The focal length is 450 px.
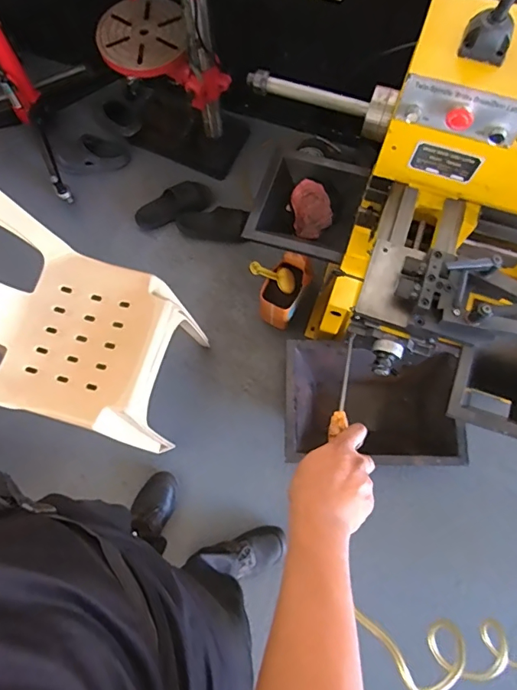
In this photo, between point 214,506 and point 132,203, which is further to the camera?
point 132,203

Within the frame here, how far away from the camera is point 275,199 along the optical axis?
1172 millimetres

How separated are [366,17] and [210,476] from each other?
1.346m

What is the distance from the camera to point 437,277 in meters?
0.738

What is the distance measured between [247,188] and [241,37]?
1.364ft

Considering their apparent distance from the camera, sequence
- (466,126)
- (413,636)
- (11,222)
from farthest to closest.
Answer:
1. (413,636)
2. (11,222)
3. (466,126)

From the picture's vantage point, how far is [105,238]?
1481mm

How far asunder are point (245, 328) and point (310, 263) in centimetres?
30.2

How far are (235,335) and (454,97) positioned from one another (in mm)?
895

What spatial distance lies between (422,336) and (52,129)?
4.741 ft

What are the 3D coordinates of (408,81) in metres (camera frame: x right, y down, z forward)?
(0.234, -0.410, 0.699)

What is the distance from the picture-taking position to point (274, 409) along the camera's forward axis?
4.523ft

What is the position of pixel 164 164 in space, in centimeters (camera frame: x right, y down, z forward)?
(-31.9, -61.4, 153.2)

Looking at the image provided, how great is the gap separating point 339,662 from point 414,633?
106.2 centimetres

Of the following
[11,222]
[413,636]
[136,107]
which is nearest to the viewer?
[11,222]

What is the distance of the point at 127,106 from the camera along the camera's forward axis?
5.336ft

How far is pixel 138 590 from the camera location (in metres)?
0.396

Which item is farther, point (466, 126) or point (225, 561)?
point (225, 561)

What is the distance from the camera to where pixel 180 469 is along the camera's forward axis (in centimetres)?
134.8

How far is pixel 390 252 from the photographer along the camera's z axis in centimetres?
80.5

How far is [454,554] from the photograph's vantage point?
1272 mm

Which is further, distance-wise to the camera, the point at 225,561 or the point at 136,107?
the point at 136,107

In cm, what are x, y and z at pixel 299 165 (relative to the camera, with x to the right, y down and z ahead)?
(11.1, -48.8, 122.3)
